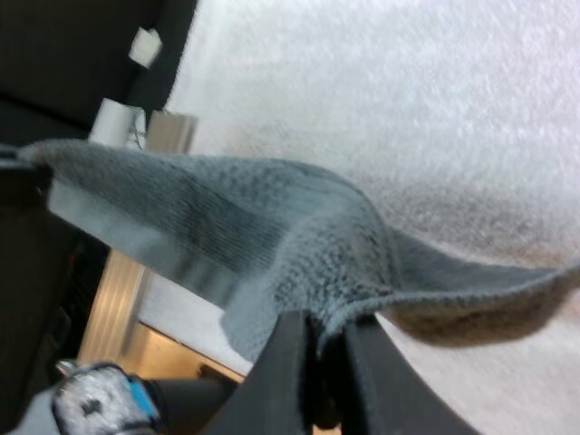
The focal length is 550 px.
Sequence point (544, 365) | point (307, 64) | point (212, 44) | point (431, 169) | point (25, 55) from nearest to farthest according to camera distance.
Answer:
point (544, 365)
point (431, 169)
point (307, 64)
point (212, 44)
point (25, 55)

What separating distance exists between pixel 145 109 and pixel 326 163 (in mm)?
644

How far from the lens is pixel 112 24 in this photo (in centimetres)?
106.8

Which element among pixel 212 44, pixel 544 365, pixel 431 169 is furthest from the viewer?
pixel 212 44

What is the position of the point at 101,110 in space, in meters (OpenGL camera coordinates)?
(-0.387, 0.230, -1.100)

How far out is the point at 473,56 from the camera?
45.6 centimetres

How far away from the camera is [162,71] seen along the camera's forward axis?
105.0 cm

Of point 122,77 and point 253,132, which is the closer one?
point 253,132

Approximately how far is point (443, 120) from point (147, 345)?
0.414 m

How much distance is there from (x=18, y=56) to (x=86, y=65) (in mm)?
119

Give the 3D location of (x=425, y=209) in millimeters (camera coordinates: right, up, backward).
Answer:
(106, 13, -453)

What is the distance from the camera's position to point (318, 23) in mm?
581

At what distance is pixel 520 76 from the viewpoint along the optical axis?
16.80 inches

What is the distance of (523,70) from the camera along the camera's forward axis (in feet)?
1.398

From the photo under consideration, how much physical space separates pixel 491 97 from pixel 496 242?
0.117 metres

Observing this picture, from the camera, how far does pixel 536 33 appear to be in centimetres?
42.6

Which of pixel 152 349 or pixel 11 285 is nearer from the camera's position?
pixel 152 349

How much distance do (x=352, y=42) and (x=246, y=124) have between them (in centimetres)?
14.9

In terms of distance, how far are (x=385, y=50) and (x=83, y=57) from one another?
0.744 meters

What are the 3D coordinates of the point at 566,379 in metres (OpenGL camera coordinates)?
(0.176, -0.100, -0.362)

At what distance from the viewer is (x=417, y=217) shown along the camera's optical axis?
17.96 inches

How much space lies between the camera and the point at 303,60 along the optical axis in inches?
22.97

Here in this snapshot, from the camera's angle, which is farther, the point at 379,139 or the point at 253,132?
the point at 253,132
